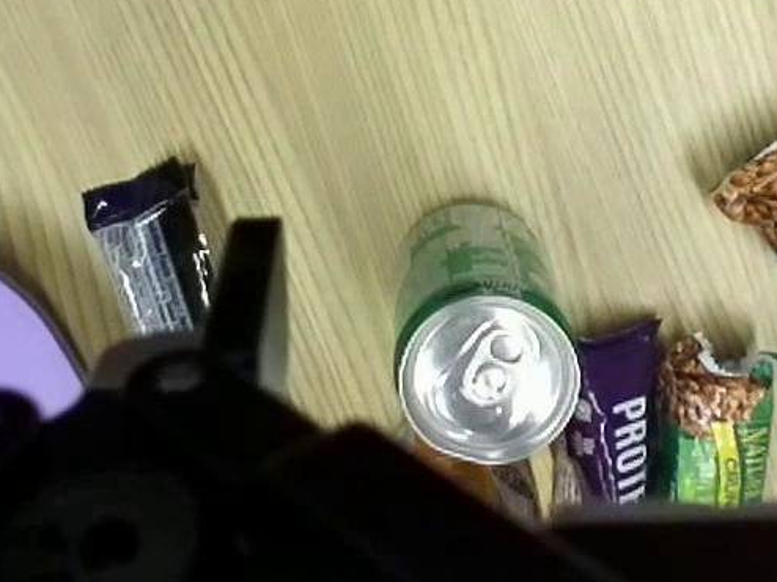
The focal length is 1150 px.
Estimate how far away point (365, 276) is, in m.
0.446
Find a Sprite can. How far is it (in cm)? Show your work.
Location: (485, 342)
Endpoints: (395, 362), (557, 307)
Span in the image = sqrt((557 - 395)^2 + (362 - 307)^2) = 171 px
Real span: about 5.1 cm
Distance from the camera = focal length * real span / span in the image = 1150 * 5.1 / 171 = 34.3 cm
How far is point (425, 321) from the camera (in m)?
0.340
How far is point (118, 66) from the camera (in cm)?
42.9
